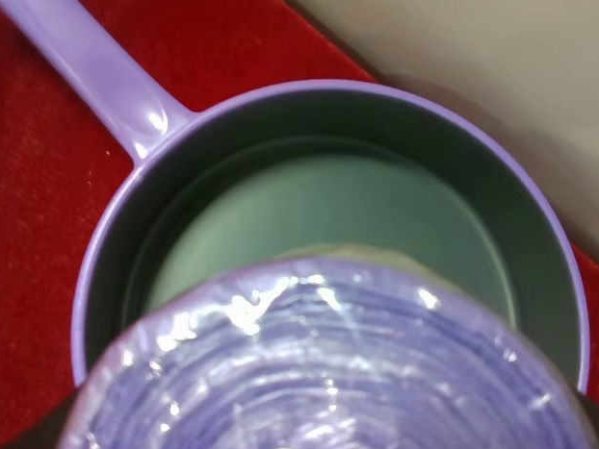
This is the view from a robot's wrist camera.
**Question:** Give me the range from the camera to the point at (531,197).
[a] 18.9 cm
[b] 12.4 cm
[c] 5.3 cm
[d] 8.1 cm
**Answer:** a

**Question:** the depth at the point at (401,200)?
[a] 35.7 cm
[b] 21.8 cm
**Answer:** b

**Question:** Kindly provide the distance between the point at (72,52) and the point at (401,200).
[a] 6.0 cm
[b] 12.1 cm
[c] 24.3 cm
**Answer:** b

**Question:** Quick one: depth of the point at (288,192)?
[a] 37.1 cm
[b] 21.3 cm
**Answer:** b

